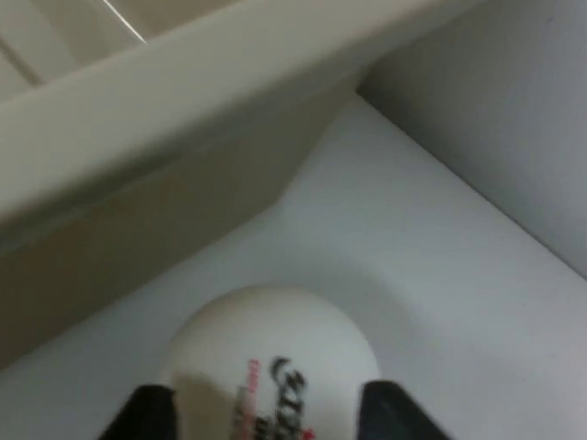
the spot at (x=66, y=369) camera depth - 15.4 centimeters
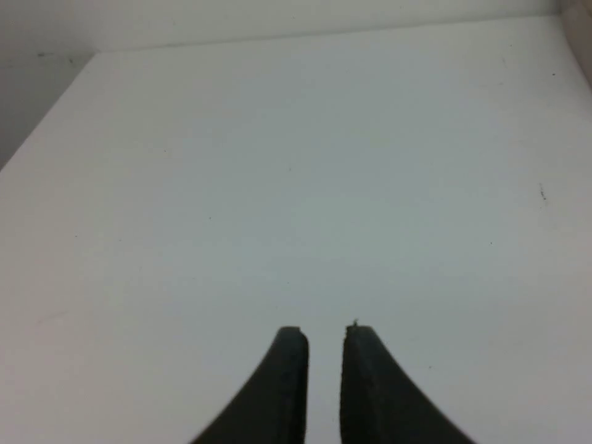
the spot at (x=5, y=84) camera depth - 62.6 centimeters
